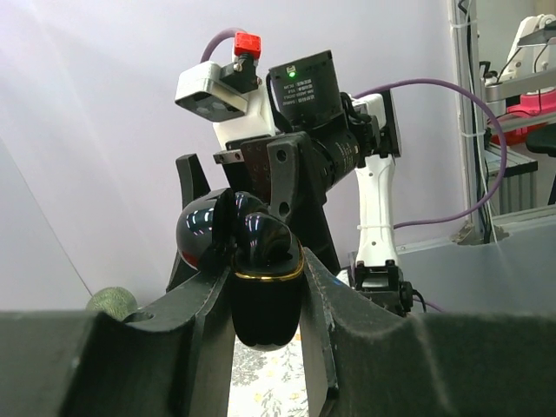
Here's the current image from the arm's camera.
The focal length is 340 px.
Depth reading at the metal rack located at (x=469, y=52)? Approx. 0.626 m.
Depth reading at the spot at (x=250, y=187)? Approx. 0.287 m.
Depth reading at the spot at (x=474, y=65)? Approx. 0.632 m.
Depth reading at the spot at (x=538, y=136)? Approx. 1.557 m.
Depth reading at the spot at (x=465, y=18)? Approx. 0.603 m.
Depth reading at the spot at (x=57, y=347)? Approx. 0.033 m.
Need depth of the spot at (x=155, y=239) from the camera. Approx. 0.889 m.
